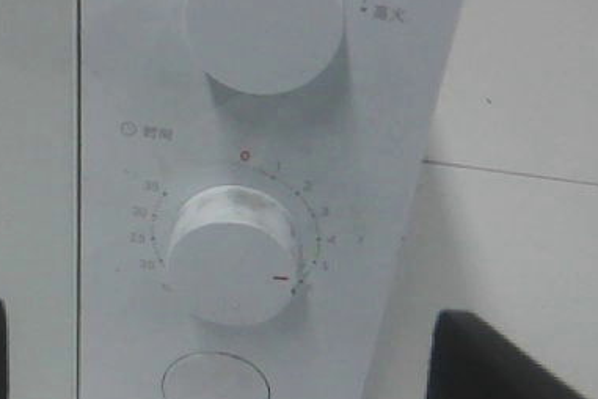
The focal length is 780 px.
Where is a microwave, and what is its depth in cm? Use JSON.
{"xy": [96, 66], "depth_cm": 20.5}
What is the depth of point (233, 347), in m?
0.249
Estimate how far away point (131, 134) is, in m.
0.214
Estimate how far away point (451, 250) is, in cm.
40.7
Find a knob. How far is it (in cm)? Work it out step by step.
Pixel: (264, 19)
Endpoints: (184, 7), (342, 7)
Span in the image = 342 - 184 = 158 px
Actual span: about 3.6 cm
Depth = focal length * actual span / span in the image = 780 * 3.6 / 158 = 17.8 cm
